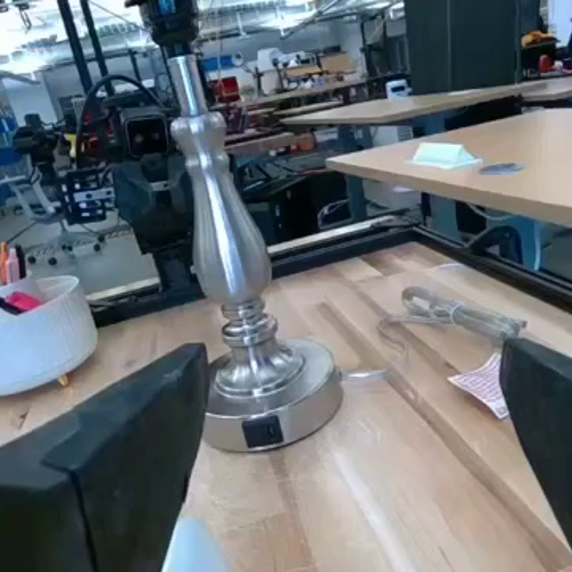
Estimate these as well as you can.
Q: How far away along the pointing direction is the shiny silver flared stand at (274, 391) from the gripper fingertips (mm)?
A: 248
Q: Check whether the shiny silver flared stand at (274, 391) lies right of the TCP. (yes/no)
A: No
